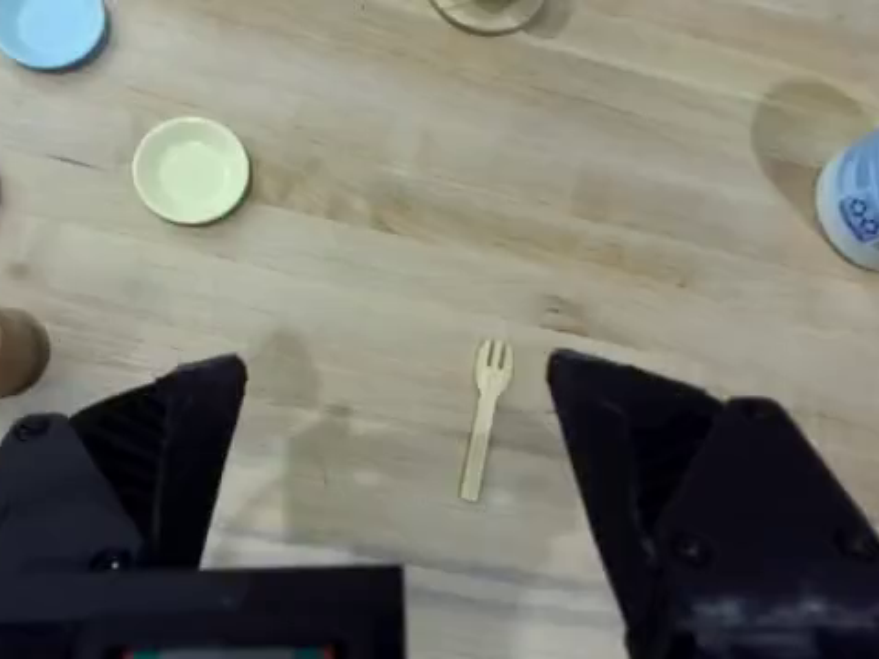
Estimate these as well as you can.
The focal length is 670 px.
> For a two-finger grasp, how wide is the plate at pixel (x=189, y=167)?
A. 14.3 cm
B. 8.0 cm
B
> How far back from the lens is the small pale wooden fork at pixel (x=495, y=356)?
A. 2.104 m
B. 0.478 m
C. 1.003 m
B
